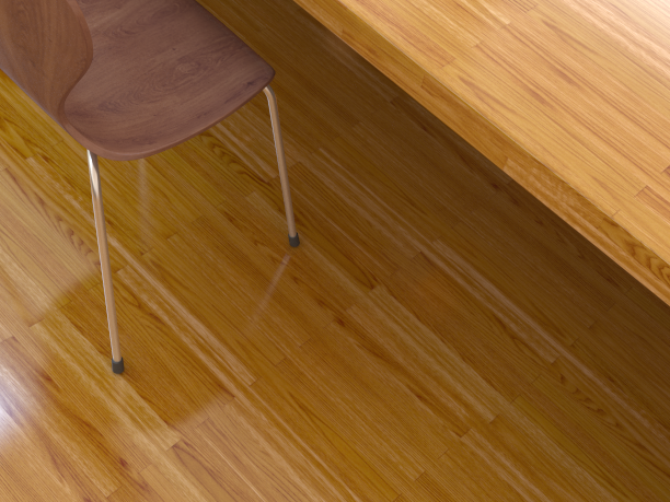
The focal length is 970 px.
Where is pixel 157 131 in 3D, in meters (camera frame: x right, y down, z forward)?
(-0.22, -0.15, 1.22)

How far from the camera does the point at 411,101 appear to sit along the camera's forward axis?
185 cm

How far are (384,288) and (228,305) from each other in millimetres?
258

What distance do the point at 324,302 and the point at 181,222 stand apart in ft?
0.91

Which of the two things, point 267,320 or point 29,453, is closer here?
point 29,453

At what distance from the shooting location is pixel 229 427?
1416mm

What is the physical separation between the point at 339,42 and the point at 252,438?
857 millimetres

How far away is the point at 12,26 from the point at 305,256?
2.26ft

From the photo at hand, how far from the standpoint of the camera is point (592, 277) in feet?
5.44

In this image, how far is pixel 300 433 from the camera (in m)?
1.42

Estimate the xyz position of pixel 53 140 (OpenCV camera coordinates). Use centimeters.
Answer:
(-48, -19, 168)

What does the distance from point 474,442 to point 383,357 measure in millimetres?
193

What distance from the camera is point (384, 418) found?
4.77 feet

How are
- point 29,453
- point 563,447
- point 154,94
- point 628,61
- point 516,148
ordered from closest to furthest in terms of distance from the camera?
point 516,148, point 628,61, point 154,94, point 29,453, point 563,447

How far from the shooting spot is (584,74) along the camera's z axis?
41.5 inches

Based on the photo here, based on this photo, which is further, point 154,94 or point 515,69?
point 154,94

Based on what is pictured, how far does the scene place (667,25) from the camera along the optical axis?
1.12 metres

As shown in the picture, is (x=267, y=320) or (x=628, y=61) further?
(x=267, y=320)

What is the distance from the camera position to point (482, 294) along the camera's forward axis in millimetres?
1610

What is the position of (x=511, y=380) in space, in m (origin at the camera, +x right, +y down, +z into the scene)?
(0.28, 0.20, 1.52)

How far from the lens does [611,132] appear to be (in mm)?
1010

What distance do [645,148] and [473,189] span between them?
2.43ft

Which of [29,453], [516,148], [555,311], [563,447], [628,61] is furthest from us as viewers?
[555,311]
